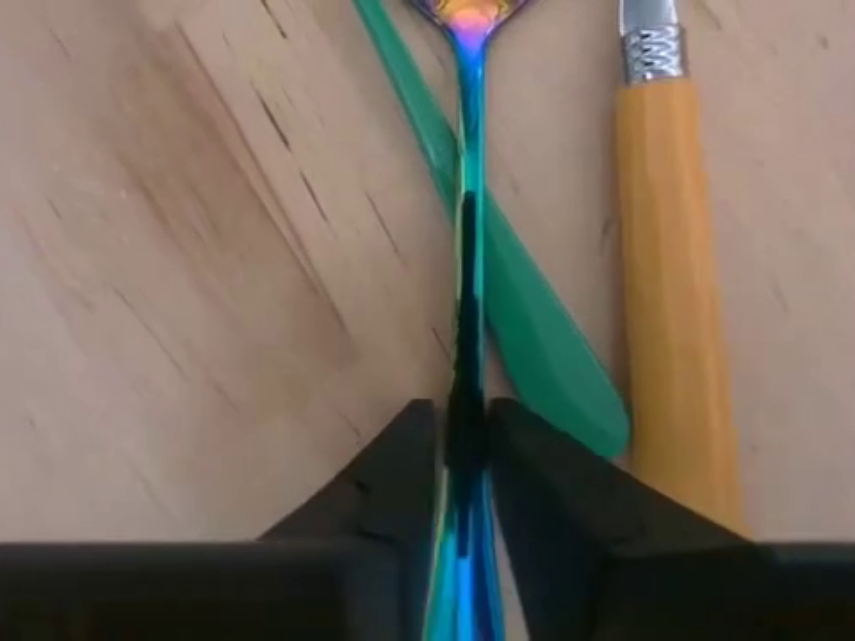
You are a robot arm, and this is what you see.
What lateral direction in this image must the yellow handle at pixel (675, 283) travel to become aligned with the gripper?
left
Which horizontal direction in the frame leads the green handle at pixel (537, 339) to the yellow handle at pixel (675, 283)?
right
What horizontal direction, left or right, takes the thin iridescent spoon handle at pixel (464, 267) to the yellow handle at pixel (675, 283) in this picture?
right
